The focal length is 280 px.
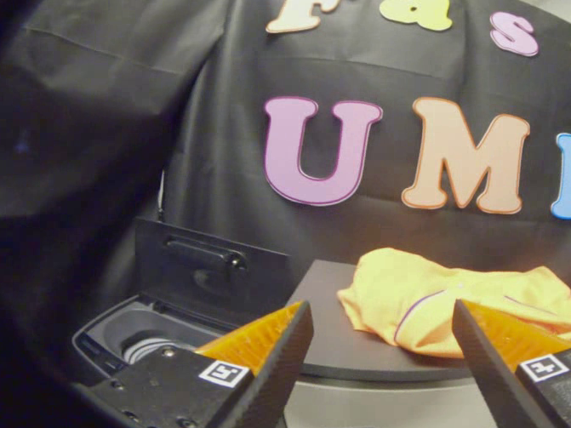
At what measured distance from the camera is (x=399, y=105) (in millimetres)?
579

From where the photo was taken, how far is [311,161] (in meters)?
0.68

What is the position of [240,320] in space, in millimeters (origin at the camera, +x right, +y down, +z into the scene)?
(-107, 240, 526)

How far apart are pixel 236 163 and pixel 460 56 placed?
69.3 centimetres

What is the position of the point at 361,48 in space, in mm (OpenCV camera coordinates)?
(160, -495, 593)

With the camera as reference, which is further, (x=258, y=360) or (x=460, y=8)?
(x=460, y=8)

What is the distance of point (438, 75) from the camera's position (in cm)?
54.4

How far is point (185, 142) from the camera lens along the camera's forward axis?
27.09 inches

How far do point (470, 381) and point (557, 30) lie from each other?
120.5cm

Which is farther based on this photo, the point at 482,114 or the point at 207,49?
the point at 207,49

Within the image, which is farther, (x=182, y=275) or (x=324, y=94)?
(x=324, y=94)

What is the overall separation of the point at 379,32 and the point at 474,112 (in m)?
0.37

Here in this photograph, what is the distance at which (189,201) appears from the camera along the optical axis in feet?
2.41

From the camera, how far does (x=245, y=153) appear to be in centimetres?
72.4

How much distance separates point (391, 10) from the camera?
56.2 centimetres

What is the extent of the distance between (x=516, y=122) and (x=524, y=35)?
40.8 cm

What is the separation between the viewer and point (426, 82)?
1.819ft

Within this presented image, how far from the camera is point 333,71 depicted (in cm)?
61.9

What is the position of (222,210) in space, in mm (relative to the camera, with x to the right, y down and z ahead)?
(-174, -8, 753)

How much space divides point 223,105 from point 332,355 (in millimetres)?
715

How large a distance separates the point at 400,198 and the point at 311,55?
0.49 m
